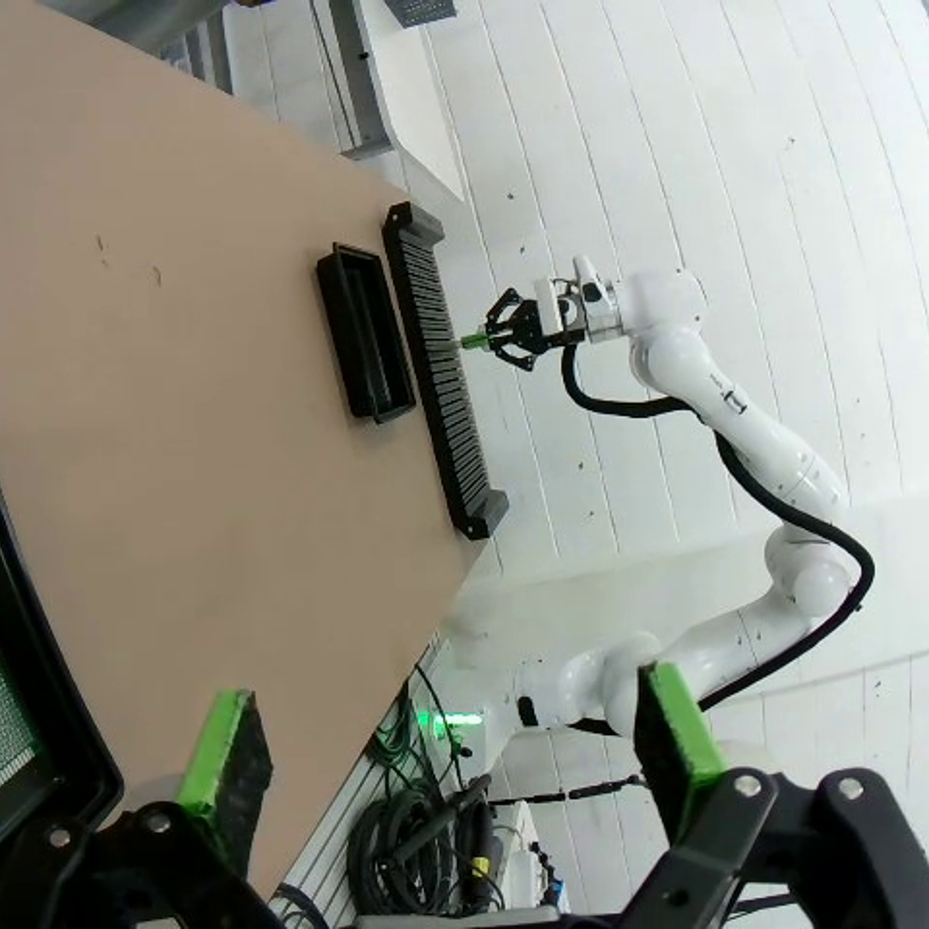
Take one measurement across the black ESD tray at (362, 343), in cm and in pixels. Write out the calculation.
Real size ≈ 19.0 cm
Opposite edges: (344, 246), (386, 419)
Size in the image = √((386 - 344)² + (419 - 246)²) = 178 px
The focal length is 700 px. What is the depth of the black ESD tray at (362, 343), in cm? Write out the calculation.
Distance from the camera = focal length × real size / size in the image = 700 × 19.0 / 178 = 74.7 cm
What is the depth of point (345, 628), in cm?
58.7
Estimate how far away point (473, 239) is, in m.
2.09
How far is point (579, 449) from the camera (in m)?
2.09
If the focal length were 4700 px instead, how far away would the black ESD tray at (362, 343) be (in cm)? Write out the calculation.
Distance from the camera = focal length × real size / size in the image = 4700 × 19.0 / 178 = 501.7 cm
